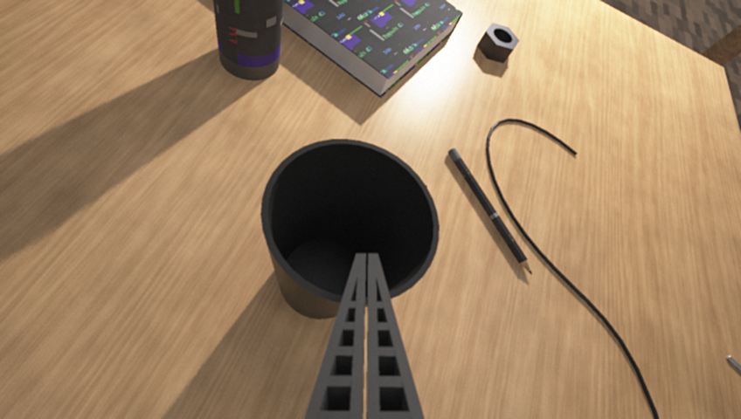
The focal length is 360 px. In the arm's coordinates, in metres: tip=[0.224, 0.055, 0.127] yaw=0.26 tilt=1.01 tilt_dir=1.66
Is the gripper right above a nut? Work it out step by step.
Nut: pixel (496, 47)
Going straight down, the gripper lands at: (330, 308)
Error right in the picture ≈ 0.177 m
Error up in the picture ≈ 0.307 m
Picture right, in the arm's axes = (cos(yaw), sin(yaw)) = (cos(0.26), sin(0.26)) = (0.966, 0.257)
Picture up, in the arm's axes = (-sin(yaw), cos(yaw)) = (-0.257, 0.966)
Move = error right · picture right + error up · picture up = 0.177 · (0.966, 0.257) + 0.307 · (-0.257, 0.966) = (0.092, 0.342) m
Target = tip + move = (0.224, 0.055) + (0.092, 0.342) = (0.316, 0.397) m
Length of the move = √(0.092² + 0.342²) = 0.354 m
Lined up (within 0.02 m)? 0.354 ≥ 0.02, so no
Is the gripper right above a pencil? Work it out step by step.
Pencil: pixel (489, 209)
Going straight down, the gripper lands at: (330, 308)
Error right in the picture ≈ 0.141 m
Error up in the picture ≈ 0.101 m
Picture right, in the arm's axes = (cos(yaw), sin(yaw)) = (cos(0.26), sin(0.26)) = (0.966, 0.257)
Picture up, in the arm's axes = (-sin(yaw), cos(yaw)) = (-0.257, 0.966)
Move = error right · picture right + error up · picture up = 0.141 · (0.966, 0.257) + 0.101 · (-0.257, 0.966) = (0.110, 0.134) m
Target = tip + move = (0.224, 0.055) + (0.110, 0.134) = (0.334, 0.189) m
Length of the move = √(0.110² + 0.134²) = 0.173 m
Lined up (within 0.02 m)? 0.173 ≥ 0.02, so no
